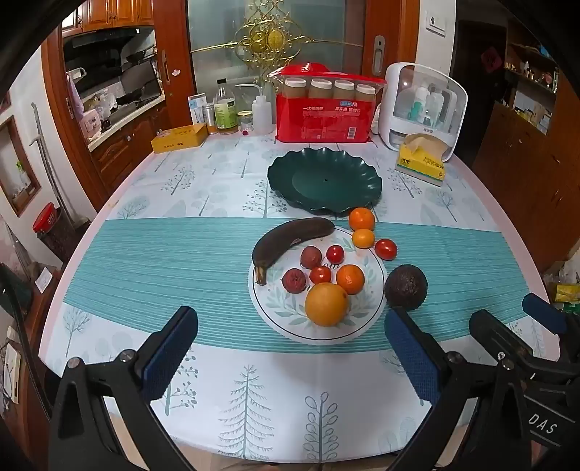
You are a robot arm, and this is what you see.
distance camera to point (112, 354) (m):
0.220
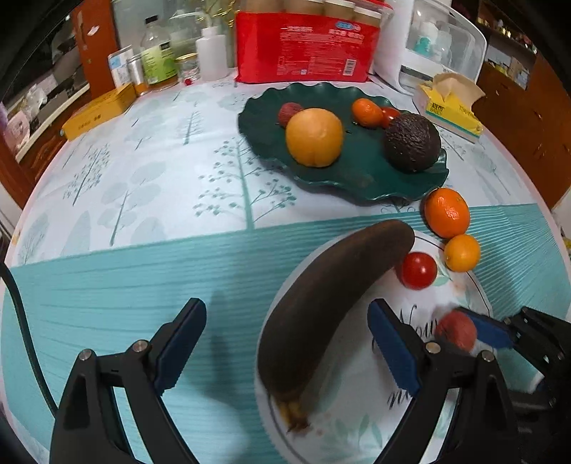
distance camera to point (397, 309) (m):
0.130
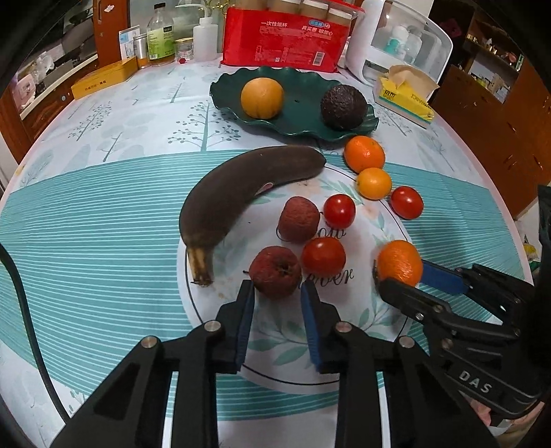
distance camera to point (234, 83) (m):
0.264
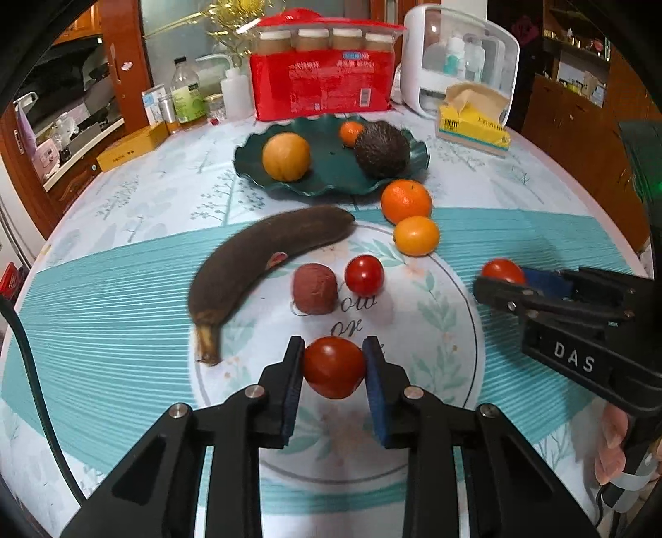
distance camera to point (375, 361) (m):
0.097
